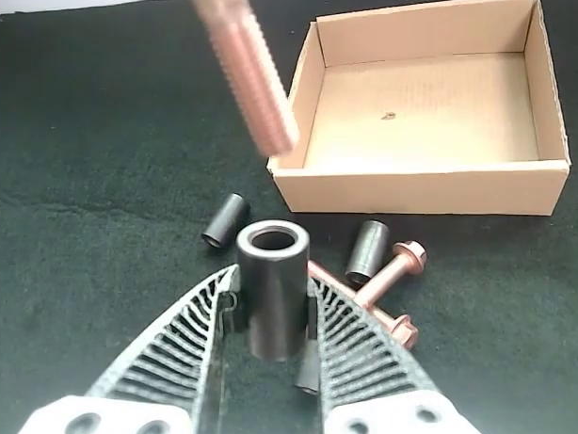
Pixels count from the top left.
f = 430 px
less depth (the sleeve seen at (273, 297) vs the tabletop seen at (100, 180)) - The sleeve
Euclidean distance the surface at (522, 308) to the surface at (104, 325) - 257 mm
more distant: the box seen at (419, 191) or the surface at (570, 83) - The surface at (570, 83)
